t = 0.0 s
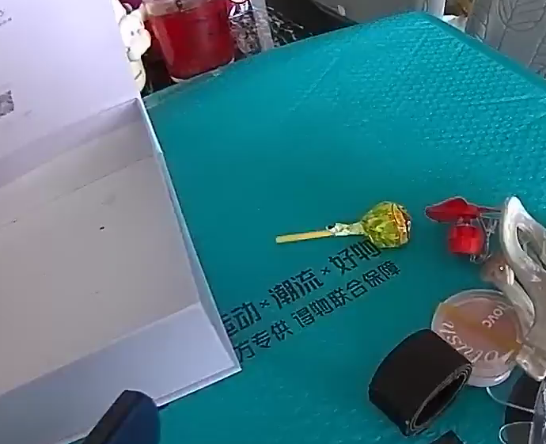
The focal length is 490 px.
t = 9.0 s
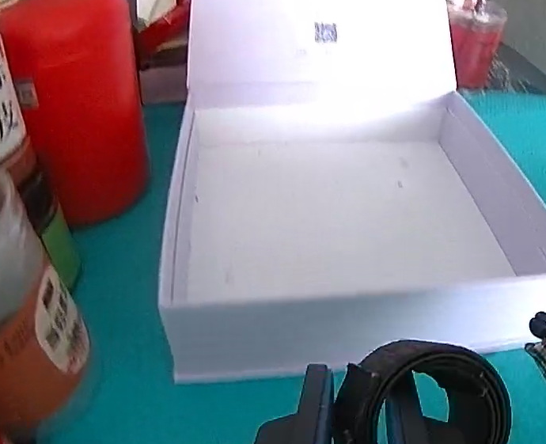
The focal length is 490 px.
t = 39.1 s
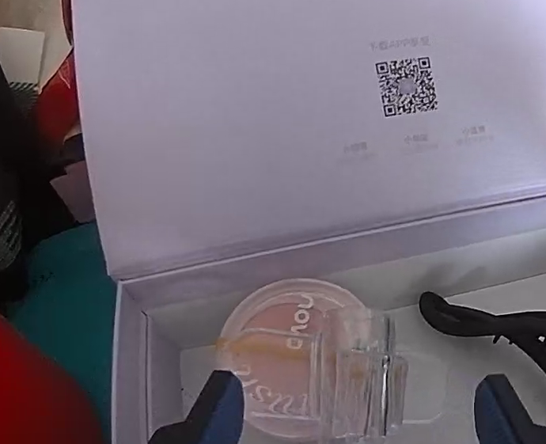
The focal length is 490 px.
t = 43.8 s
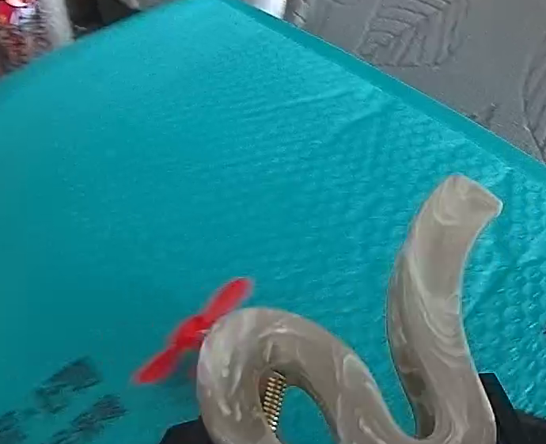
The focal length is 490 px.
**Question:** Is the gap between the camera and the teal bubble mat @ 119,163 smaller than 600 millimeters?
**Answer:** yes

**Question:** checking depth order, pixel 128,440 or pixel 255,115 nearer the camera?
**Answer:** pixel 128,440

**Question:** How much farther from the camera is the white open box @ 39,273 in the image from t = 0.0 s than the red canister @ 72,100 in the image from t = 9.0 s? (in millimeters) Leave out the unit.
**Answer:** 53

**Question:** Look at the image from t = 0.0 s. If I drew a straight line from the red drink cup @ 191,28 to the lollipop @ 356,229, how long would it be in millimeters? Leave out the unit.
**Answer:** 297

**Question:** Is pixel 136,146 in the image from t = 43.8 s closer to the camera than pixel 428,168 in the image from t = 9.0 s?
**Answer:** yes

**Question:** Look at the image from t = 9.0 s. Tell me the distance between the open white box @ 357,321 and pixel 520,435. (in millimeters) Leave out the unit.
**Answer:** 107

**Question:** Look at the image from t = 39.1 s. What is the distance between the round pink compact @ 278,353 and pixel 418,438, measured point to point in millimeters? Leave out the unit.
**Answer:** 64

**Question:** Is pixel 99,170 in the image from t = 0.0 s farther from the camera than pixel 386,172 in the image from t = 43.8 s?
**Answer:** yes

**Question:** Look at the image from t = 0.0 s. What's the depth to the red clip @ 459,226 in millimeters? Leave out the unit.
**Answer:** 257

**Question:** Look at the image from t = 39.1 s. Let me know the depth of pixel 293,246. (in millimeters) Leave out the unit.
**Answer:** 160

